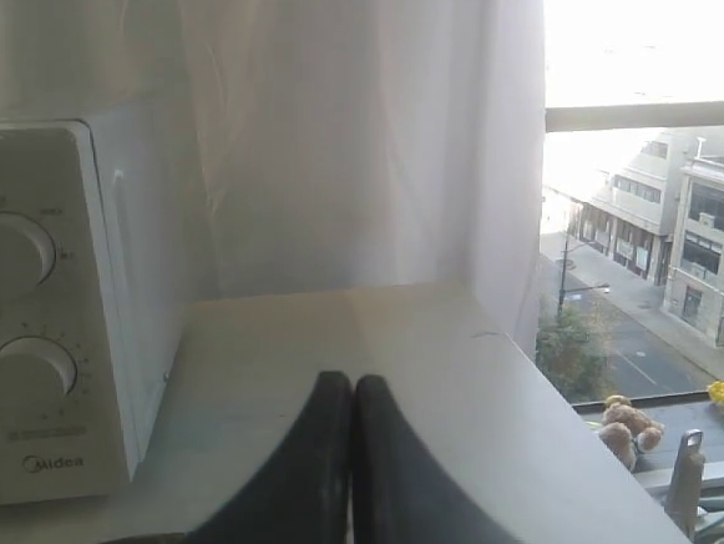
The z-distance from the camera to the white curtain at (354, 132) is 78.7 cm.
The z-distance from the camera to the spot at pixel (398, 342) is 68.5 cm.
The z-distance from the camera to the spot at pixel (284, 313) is 76.9 cm.
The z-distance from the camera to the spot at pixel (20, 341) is 35.9 cm.
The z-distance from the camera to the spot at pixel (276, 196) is 80.0 cm.
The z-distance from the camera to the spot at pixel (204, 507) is 44.0 cm.
